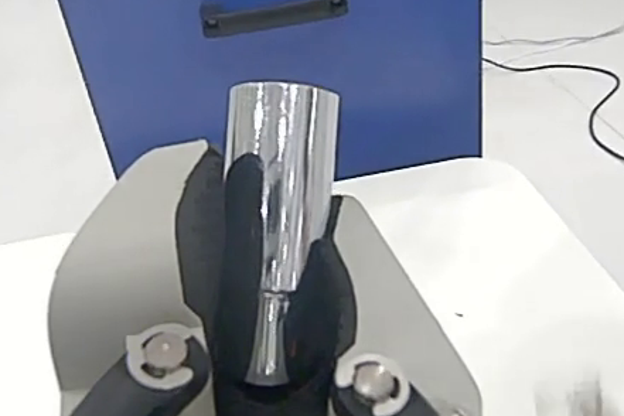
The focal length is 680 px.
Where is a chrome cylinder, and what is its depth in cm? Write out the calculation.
Pixel: (283, 123)
Endpoints: (265, 384), (285, 82)
Size in pixels = √((285 - 265)² + (384 - 82)²) = 303 px
Physical size ≈ 5.3 cm
Distance = focal length · physical size / size in pixels = 680 · 5.3 / 303 = 11.9 cm
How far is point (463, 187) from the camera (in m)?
0.637
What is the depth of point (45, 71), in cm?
299.8
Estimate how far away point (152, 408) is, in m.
0.082
